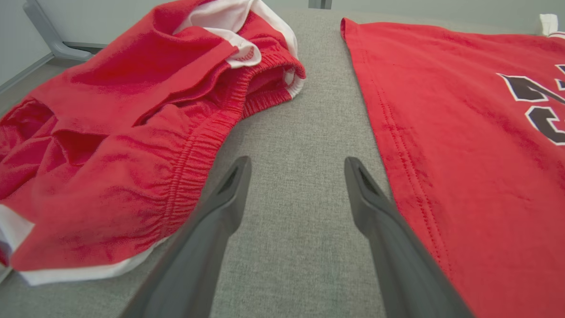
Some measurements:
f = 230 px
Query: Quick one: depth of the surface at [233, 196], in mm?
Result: 83 millimetres from the camera.
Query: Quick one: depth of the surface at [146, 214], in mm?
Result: 114 millimetres from the camera.
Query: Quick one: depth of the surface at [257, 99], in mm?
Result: 182 millimetres from the camera.
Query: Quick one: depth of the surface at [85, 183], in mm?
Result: 106 millimetres from the camera.
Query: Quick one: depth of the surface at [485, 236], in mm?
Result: 130 millimetres from the camera.
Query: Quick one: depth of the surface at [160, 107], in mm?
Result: 137 millimetres from the camera.
